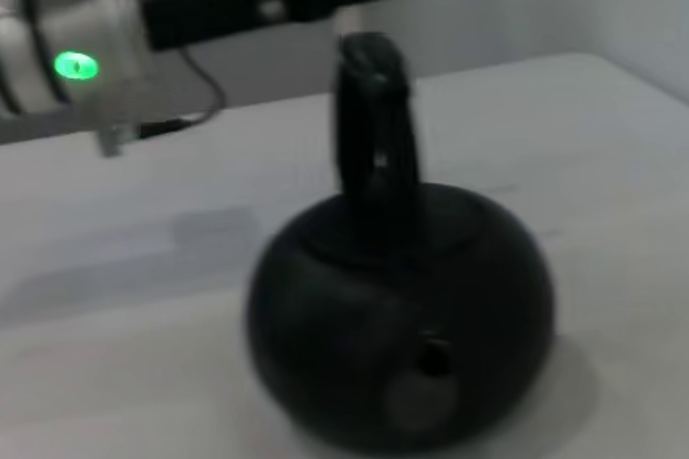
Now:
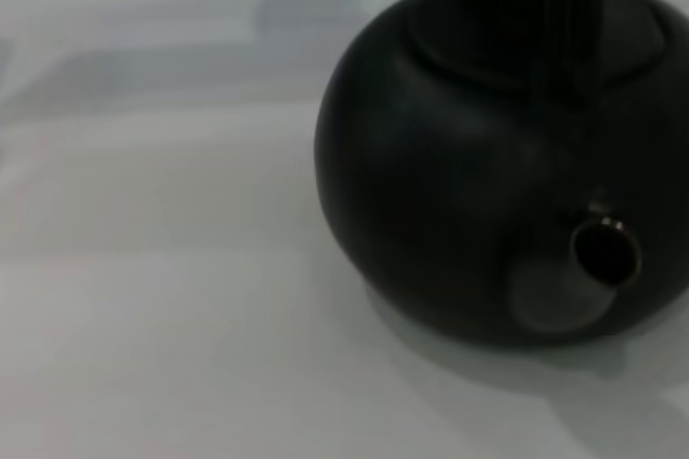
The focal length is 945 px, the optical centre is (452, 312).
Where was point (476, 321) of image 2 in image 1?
[370, 434]
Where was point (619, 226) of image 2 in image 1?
[444, 343]
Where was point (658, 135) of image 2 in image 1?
[480, 286]
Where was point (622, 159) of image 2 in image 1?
[456, 304]
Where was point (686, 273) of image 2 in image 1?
[518, 382]
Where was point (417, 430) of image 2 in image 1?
out of view
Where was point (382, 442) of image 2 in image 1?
out of view
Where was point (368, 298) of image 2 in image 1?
[290, 432]
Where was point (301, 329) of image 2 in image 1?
out of view
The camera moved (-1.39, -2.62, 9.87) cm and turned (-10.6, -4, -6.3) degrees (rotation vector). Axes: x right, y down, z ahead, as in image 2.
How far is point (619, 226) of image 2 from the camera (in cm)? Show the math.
Same point in image 1: (444, 343)
Lens distortion: small
Without the rotation = (444, 343) rotated by (10.6, 4, 6.3) degrees = (517, 170)
Parallax in x = 517 − 619 = -102 px
Pixels from centre = 517 − 452 = 65 px
Depth = (focal length × move right − pixels from centre × move ahead) / parallax = (945 × (-1.39) − 65 × 9.87) / (-102) = (-1313.55 − 641.55) / (-102) = -1955.1 / (-102) = 19.2 cm
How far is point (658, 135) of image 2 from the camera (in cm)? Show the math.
Same point in image 1: (480, 286)
Lens distortion: small
Without the rotation = (480, 286) rotated by (10.6, 4, 6.3) degrees = (560, 115)
Parallax in x = 560 − 658 = -98 px
Pixels from centre = 560 − 452 = 108 px
Depth = (focal length × move right − pixels from centre × move ahead) / parallax = (945 × (-1.39) − 108 × 9.87) / (-98) = (-1313.55 − 1065.96) / (-98) = -2379.51 / (-98) = 24.3 cm
